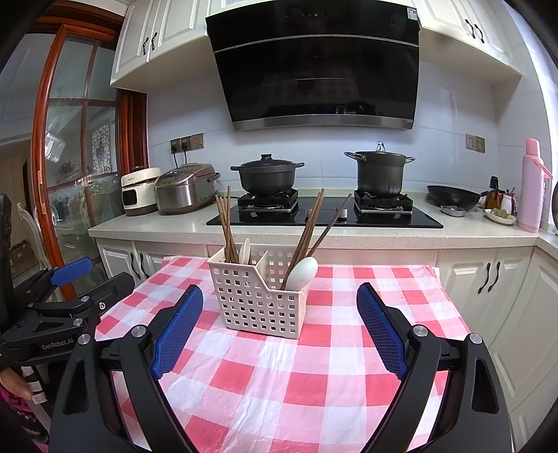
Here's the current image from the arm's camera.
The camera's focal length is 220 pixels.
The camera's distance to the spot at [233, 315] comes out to 0.352 metres.
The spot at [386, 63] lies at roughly 0.617 metres from the camera.
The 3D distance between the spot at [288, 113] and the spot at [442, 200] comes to 0.823 metres.
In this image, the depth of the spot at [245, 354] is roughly 0.310 metres.
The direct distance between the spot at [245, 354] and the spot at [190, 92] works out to 1.385 metres.
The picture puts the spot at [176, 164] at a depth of 1.216 metres.
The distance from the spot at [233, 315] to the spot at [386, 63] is 1.040 metres.
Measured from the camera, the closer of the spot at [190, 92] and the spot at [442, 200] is the spot at [442, 200].
